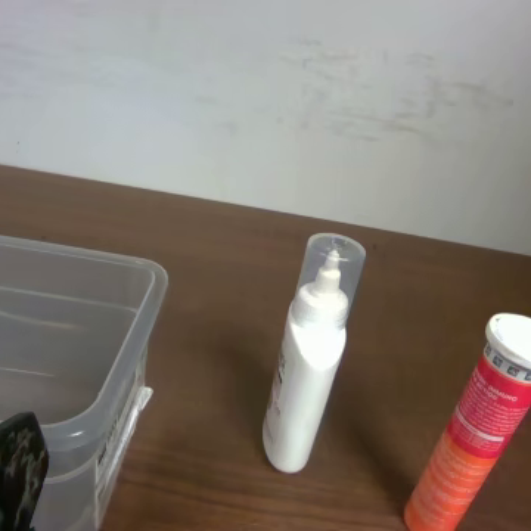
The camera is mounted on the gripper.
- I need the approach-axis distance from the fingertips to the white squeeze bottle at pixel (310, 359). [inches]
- 4.9 inches.
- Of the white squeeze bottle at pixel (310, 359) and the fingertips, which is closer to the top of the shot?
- The white squeeze bottle at pixel (310, 359).
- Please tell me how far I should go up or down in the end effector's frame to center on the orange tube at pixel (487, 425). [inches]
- Down 3.3 inches.
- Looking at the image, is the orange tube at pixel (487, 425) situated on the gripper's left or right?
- Right.
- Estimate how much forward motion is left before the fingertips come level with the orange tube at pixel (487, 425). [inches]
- 3.7 inches.
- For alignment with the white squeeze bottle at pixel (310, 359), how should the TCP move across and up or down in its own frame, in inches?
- Right 0.7 inches / down 2.8 inches.
